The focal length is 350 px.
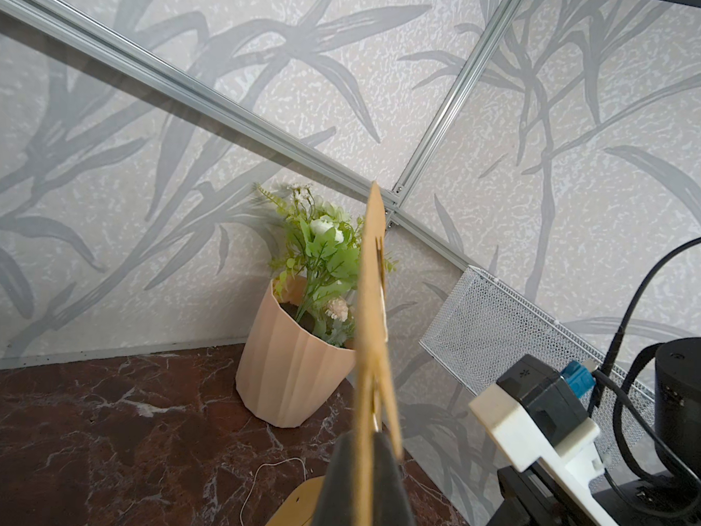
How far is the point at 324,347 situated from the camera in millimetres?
523

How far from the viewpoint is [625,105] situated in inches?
24.97

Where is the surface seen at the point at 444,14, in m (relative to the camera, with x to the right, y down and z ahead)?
(0.187, -0.460, 0.669)

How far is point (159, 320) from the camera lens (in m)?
0.612

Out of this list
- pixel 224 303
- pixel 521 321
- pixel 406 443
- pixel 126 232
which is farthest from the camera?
pixel 406 443

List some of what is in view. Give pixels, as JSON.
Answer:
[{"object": "bag", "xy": [371, 321]}]

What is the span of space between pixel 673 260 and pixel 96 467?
0.884 meters

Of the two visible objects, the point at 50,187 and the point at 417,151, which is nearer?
the point at 50,187

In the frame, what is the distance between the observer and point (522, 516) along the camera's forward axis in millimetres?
198

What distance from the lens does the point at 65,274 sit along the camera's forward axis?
0.473 meters

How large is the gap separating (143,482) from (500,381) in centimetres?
43.3

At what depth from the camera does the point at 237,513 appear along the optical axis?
44.8cm

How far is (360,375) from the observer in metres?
0.089

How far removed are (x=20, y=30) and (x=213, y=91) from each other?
17.0cm

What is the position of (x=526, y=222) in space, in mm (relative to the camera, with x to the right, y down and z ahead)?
(371, -81, 716)

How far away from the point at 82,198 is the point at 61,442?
26.7 cm

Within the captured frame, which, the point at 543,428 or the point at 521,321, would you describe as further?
the point at 521,321

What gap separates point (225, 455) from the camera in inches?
19.87
